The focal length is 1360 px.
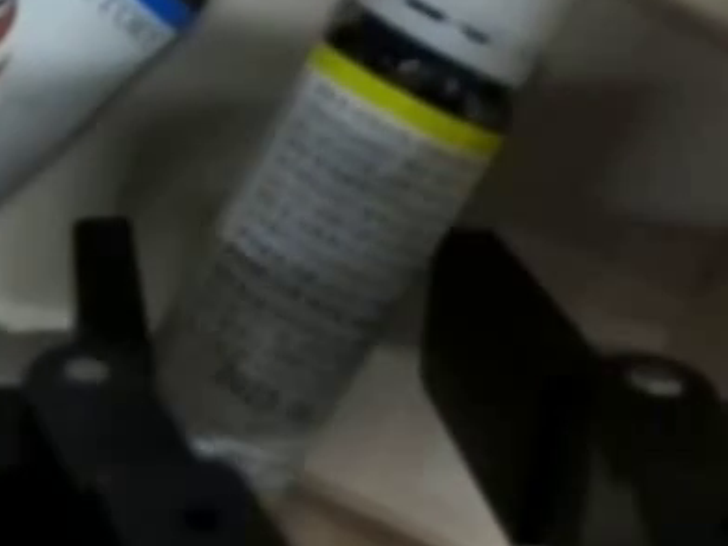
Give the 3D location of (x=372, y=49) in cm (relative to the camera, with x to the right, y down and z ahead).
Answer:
(0.1, -2.5, 15.3)

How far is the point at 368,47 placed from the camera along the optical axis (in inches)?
6.03

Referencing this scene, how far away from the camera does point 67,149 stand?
0.546ft

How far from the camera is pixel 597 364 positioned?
140 millimetres

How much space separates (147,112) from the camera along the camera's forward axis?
0.17 metres

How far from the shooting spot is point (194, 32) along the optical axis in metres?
0.16

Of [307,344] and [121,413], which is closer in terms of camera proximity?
[121,413]

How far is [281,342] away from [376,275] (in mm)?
13

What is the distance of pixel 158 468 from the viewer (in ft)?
0.34

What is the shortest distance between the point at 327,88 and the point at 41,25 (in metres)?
0.03

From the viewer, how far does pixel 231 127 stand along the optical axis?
17.0 cm

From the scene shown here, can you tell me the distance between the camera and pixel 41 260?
6.73 inches

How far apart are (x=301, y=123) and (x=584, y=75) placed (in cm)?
3.9

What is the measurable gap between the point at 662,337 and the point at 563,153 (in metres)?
0.03

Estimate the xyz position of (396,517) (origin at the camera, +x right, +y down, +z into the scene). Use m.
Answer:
(0.004, 0.033, 0.194)

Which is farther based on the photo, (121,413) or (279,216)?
(279,216)

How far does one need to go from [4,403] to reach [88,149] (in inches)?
1.93

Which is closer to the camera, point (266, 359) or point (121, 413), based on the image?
point (121, 413)

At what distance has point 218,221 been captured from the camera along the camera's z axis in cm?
16.5

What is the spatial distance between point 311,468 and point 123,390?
0.07 m

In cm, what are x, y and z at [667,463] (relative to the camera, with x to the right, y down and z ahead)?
(2.3, 1.5, 11.9)
